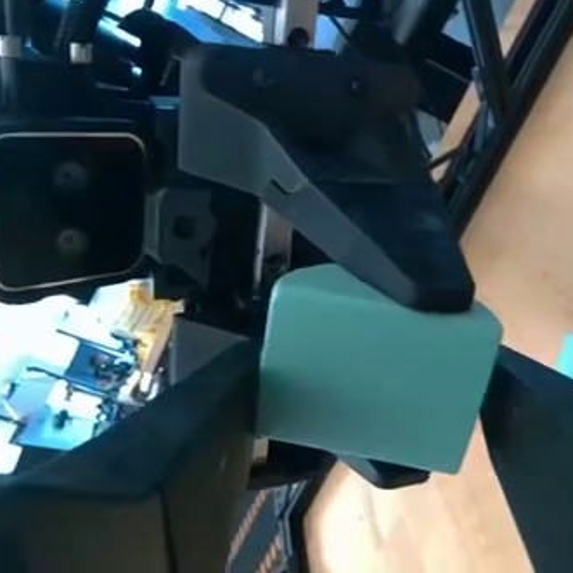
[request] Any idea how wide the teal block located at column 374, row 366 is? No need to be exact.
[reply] 4 centimeters
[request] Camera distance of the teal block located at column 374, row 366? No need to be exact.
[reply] 9 centimeters
